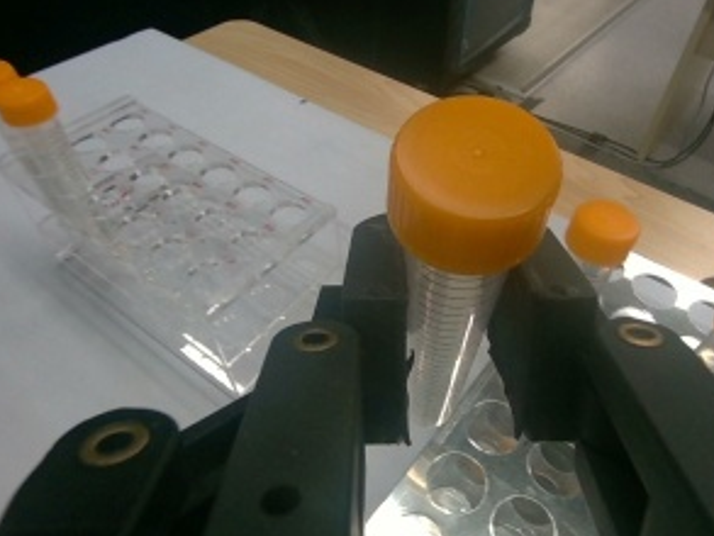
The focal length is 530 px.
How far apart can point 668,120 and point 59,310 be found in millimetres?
1645

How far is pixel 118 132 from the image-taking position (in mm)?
294

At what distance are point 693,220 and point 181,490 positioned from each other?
0.413 m

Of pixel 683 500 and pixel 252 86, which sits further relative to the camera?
pixel 252 86

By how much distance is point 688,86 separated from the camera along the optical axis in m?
1.360

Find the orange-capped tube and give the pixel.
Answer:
(466, 274)

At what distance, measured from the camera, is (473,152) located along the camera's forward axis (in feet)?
0.183

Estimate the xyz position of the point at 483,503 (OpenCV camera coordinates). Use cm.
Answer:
(3.9, 7.1, 15.7)

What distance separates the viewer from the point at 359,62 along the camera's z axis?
4.966ft

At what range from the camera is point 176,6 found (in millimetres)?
1077

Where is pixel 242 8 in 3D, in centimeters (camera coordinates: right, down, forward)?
(-26.5, -61.1, 126.6)

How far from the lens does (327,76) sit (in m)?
0.507

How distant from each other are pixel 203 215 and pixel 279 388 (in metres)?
0.200

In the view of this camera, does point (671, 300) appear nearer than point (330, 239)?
Yes

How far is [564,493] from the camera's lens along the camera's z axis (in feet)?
0.517

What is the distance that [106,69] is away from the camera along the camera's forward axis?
1.561 ft

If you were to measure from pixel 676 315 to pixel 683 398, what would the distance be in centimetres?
17.1

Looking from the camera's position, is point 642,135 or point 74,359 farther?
point 642,135
